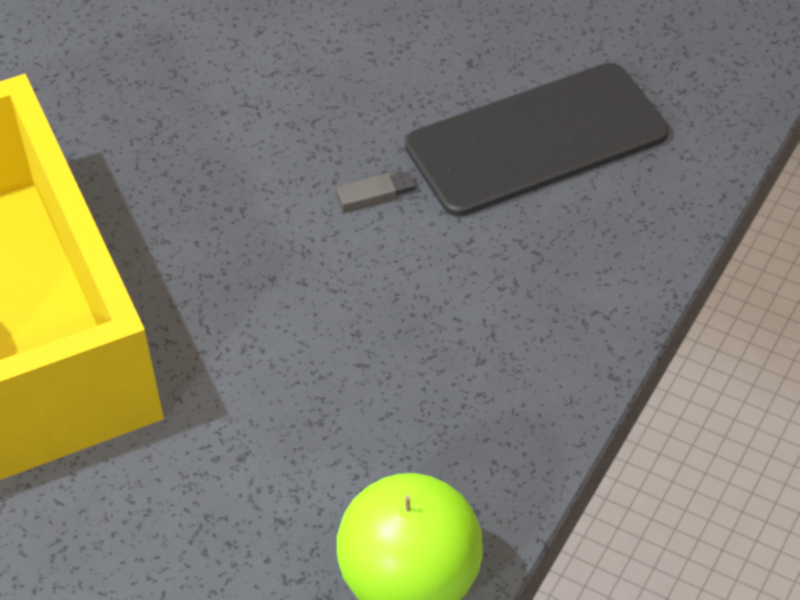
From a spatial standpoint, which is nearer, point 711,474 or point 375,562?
point 375,562

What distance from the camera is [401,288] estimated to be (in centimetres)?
101.0

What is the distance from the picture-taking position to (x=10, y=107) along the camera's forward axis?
3.328 feet

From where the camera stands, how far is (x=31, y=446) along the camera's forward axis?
92.8cm

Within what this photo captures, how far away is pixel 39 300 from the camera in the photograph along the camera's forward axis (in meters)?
1.008

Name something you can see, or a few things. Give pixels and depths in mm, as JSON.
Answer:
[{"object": "phone", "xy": [535, 138], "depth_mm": 1068}]

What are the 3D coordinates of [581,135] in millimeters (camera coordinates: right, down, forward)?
(105, -95, 1069)

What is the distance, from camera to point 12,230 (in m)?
1.041

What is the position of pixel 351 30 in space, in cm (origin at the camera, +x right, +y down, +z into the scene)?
(-3.0, -16.7, 114.3)

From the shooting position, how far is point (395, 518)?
84.2 centimetres

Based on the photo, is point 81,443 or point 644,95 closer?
point 81,443

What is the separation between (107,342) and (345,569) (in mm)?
162

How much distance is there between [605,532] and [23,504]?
3.594 feet

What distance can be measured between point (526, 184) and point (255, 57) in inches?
7.85

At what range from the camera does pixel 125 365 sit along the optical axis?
914 millimetres

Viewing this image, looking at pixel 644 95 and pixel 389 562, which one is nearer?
pixel 389 562

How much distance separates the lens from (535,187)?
41.33 inches

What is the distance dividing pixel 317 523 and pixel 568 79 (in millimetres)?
335
